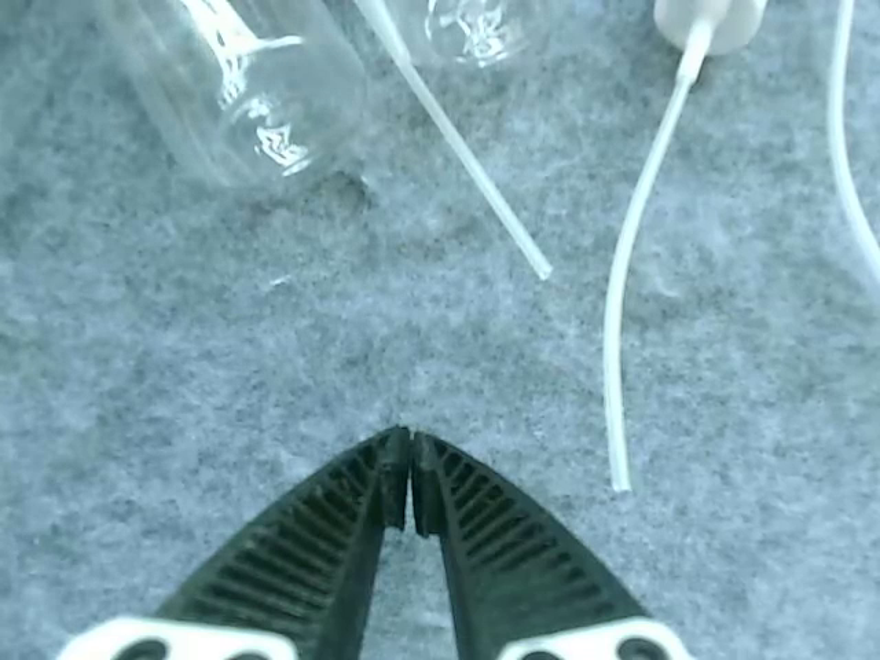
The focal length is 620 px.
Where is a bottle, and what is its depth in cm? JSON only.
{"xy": [252, 85], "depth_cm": 14.6}
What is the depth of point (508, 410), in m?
0.136
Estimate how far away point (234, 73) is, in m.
0.147
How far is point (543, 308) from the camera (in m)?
0.139
